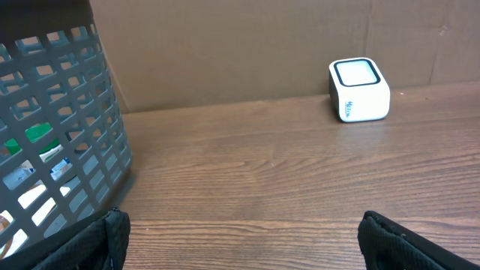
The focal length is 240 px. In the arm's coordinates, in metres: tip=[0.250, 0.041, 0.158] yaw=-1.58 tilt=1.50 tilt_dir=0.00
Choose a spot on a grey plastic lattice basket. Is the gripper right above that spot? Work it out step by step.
Grey plastic lattice basket: at (55, 82)
Spot straight below the gripper: below the image
Gap right in the image ≈ -0.186 m
Gap up in the image ≈ 0.172 m
Image right, in the arm's axes = (cos(yaw), sin(yaw)) = (cos(-1.58), sin(-1.58)) = (-0.009, -1.000)
Image up, in the arm's axes = (-sin(yaw), cos(yaw)) = (1.000, -0.009)
Move = gap right × image right + gap up × image up = -0.186 × (-0.009, -1.000) + 0.172 × (1.000, -0.009) = (0.174, 0.184) m
Goal = tip + move = (0.250, 0.041) + (0.174, 0.184) = (0.424, 0.225) m
Length of the move = √(0.174² + 0.184²) = 0.253 m
Lined up (within 0.02 m)? 0.253 ≥ 0.02, so no
